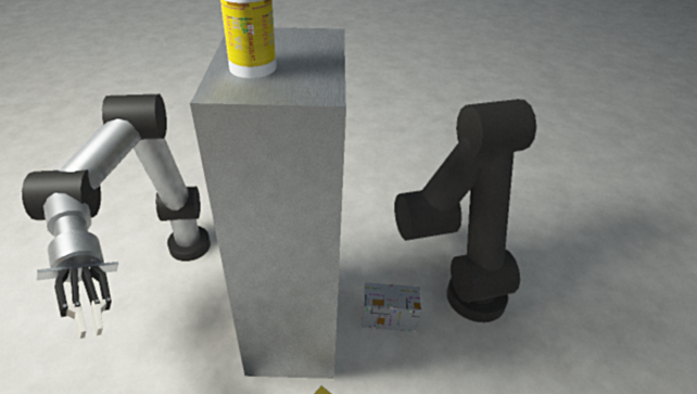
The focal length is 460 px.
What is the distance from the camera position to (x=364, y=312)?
1015 mm

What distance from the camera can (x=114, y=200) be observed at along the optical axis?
1340 millimetres

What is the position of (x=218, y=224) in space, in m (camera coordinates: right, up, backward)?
(-0.190, -0.040, -0.666)

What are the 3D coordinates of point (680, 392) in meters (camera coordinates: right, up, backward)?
(0.674, -0.399, -0.978)

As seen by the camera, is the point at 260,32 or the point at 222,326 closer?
the point at 260,32

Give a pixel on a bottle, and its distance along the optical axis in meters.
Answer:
(248, 11), 0.539 meters

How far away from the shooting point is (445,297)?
3.706 ft

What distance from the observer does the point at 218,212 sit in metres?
0.650

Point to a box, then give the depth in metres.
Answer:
[391, 307], 1.002 metres

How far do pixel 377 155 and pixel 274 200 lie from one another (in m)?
0.964

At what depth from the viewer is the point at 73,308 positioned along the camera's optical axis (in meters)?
0.600

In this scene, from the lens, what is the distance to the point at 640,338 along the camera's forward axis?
1.073 m

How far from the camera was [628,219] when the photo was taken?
54.23 inches

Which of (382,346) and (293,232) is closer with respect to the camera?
(293,232)

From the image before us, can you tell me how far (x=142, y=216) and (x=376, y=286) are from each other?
71.1 centimetres

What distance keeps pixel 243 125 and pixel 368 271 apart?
70.3 cm

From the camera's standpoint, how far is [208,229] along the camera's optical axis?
49.87 inches

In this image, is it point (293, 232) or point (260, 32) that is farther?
point (293, 232)

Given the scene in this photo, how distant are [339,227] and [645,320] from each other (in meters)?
0.861
